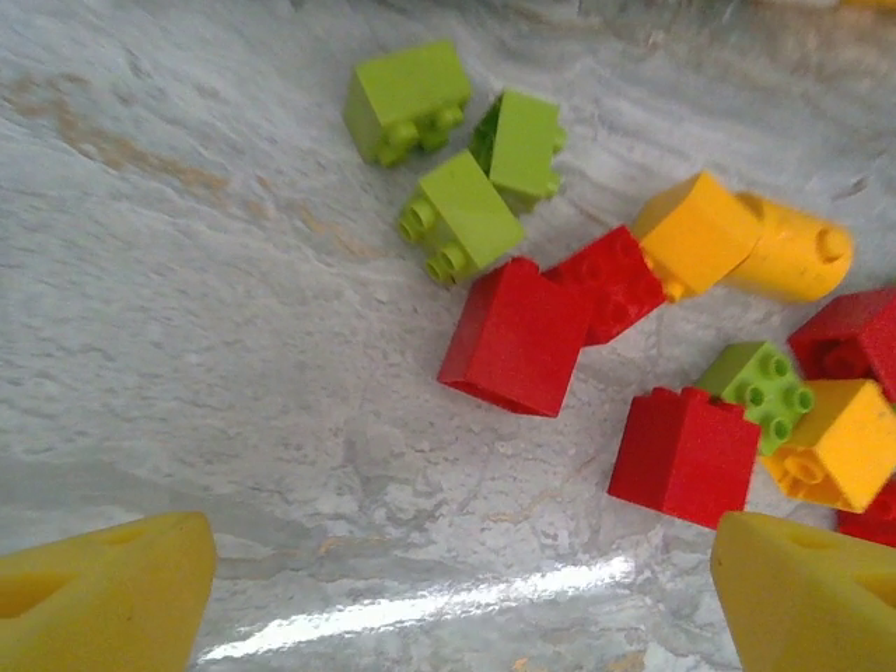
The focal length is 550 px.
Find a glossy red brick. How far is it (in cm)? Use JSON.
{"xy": [686, 455], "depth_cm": 17.6}
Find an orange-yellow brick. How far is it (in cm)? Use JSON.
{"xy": [695, 231], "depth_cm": 19.1}
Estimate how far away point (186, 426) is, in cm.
16.3
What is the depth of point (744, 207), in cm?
19.2
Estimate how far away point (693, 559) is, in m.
0.210
